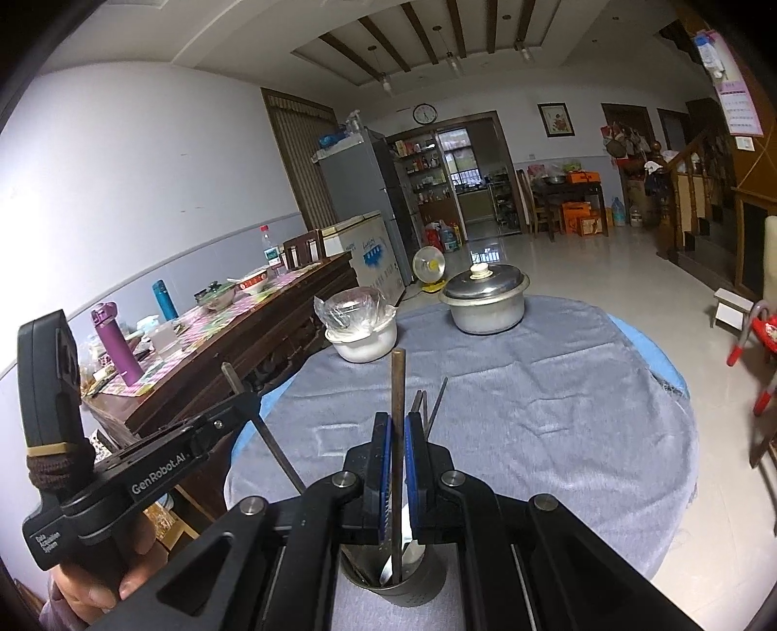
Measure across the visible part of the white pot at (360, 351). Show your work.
True size ≈ 15.0 cm
Edges: (335, 348), (396, 336)
Size in pixels = √((396 - 335)² + (348 - 336)²) = 62 px
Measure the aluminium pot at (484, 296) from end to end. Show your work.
True size ≈ 16.3 cm
Edges: (482, 334), (486, 263)
Size in pixels = √((486 - 482)² + (334 - 263)²) = 71 px
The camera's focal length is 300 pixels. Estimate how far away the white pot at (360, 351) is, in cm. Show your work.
Depth = focal length · true size / size in pixels = 300 · 15.0 / 62 = 72.6 cm
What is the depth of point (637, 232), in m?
2.954
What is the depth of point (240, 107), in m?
1.715
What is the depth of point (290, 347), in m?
0.808
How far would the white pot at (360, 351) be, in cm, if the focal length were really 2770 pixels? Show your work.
Depth = focal length · true size / size in pixels = 2770 · 15.0 / 62 = 670.2 cm
